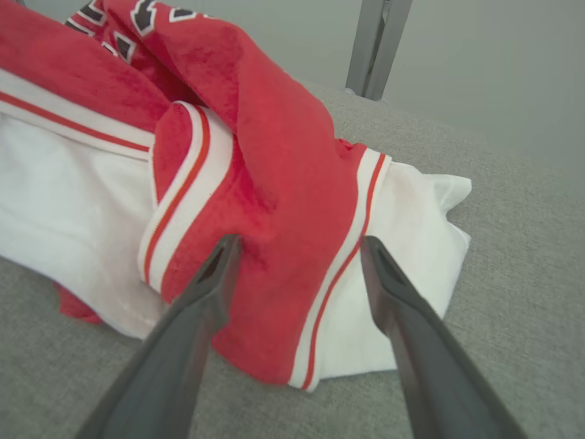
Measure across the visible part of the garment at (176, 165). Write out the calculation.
Real size ≈ 12.3 cm
Opposite edges: (92, 309), (250, 40)
Size in pixels = √((250 - 92)² + (309 - 40)²) = 312 px
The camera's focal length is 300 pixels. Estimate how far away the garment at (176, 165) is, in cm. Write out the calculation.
Depth = focal length × real size / size in pixels = 300 × 12.3 / 312 = 11.8 cm
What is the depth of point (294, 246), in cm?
10.6
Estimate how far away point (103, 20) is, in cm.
14.8
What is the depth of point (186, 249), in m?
0.109
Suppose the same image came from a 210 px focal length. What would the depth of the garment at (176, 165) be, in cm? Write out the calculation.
Depth = focal length × real size / size in pixels = 210 × 12.3 / 312 = 8.3 cm
